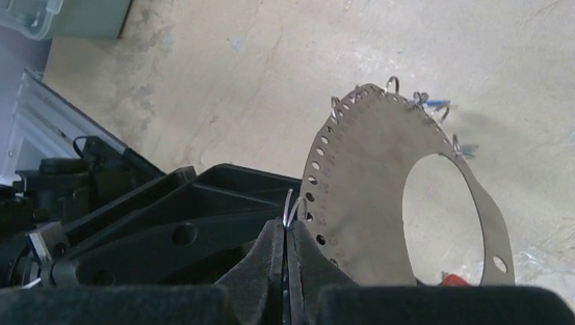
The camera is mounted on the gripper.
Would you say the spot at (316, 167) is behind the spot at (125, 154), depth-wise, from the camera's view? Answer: No.
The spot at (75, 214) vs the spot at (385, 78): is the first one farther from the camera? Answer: Yes.
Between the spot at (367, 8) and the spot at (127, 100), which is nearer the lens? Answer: spot at (367, 8)
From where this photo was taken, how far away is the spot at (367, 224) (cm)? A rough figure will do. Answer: 21
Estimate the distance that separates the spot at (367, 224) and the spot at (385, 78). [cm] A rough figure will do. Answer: 23
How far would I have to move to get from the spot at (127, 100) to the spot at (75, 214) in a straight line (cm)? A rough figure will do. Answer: 18
